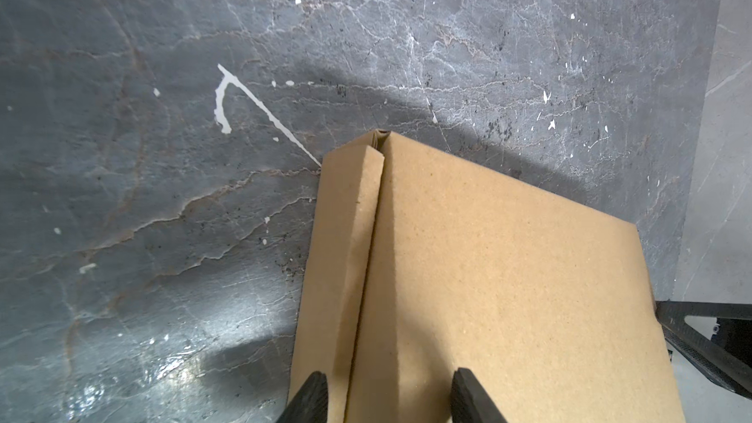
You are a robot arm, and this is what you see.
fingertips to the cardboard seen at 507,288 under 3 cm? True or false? False.
